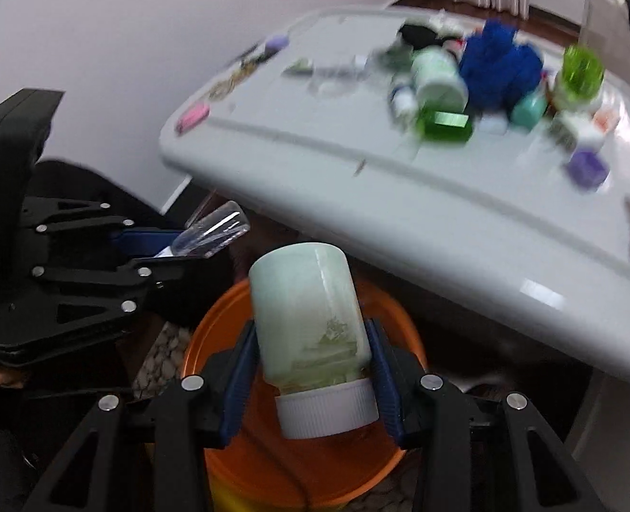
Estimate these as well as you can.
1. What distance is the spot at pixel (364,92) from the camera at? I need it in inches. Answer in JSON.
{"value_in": 10.5}
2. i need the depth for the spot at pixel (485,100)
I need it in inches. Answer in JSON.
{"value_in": 8.1}
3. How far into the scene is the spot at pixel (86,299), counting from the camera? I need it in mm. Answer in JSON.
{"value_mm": 102}
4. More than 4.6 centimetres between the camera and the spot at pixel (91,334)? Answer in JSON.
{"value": true}
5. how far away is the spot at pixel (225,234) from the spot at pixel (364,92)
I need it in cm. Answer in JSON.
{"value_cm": 20.8}
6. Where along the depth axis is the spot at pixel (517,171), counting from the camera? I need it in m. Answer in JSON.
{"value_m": 0.187}
